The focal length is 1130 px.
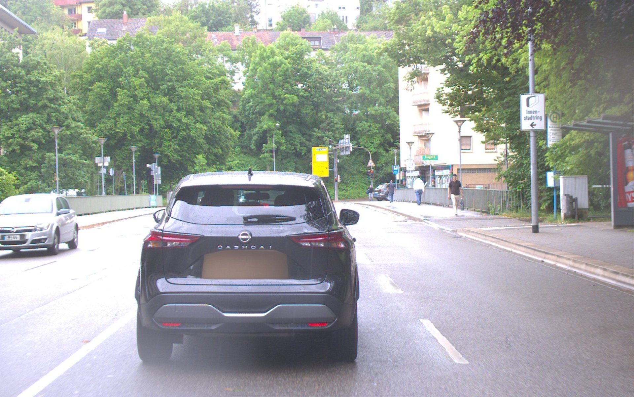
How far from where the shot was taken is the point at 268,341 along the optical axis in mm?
8505

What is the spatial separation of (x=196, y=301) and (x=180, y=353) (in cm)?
43

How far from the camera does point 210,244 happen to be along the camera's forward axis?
27.2ft

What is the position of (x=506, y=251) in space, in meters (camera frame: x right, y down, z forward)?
(4.14, 1.22, 24.41)

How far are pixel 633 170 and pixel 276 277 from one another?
2082 centimetres

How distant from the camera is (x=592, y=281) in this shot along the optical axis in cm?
1710

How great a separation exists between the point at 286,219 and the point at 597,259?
1192cm

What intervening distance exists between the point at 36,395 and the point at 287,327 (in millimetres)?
1876

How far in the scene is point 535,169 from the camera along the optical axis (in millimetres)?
42678

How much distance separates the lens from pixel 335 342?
29.1ft

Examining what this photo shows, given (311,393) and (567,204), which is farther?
(567,204)

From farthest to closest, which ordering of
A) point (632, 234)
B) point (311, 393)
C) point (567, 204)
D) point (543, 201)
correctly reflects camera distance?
point (543, 201) → point (567, 204) → point (632, 234) → point (311, 393)

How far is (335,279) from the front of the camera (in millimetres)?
8517

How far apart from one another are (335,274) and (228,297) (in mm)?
825

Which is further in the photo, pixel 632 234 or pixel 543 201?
pixel 543 201

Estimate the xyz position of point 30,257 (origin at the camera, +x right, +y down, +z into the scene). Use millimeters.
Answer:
(-6449, 1409, 25675)

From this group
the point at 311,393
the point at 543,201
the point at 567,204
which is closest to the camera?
the point at 311,393

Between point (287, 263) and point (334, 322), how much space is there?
0.59 metres

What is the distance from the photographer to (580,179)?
109 feet

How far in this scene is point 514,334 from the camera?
11.3 metres

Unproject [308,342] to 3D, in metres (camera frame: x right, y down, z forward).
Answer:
(-0.05, 1.10, 8.47)

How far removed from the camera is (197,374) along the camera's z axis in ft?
28.4
